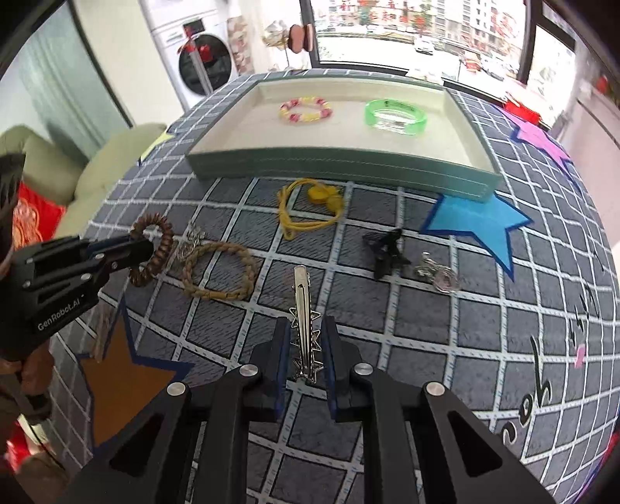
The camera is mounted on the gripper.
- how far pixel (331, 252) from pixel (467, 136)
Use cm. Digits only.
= 21.7
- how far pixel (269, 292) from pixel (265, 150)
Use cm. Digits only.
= 11.5
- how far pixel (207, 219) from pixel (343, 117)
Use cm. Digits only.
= 19.6
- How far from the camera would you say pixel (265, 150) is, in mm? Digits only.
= 178
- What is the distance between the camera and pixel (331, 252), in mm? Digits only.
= 162
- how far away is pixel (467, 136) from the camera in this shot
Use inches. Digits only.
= 7.6
